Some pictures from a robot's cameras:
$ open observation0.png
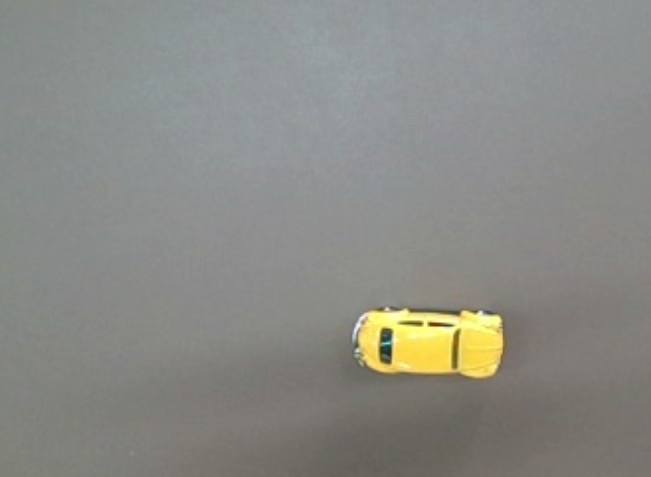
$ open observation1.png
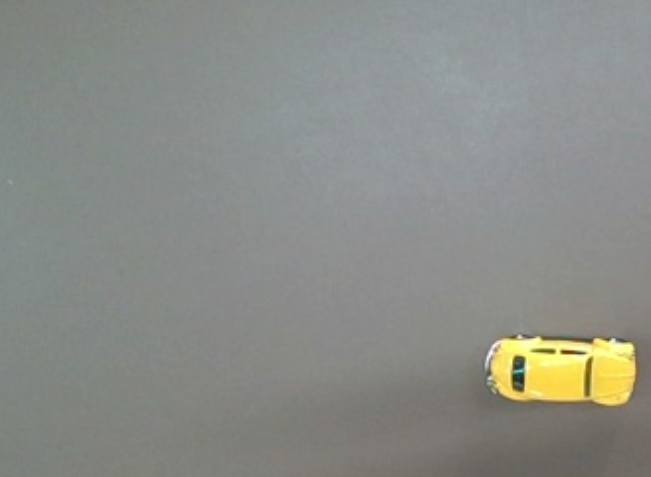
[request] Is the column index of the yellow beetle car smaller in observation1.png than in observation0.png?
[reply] No.
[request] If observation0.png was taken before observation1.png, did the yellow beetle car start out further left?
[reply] Yes.
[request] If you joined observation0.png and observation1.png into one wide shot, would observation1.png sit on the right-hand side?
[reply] No.
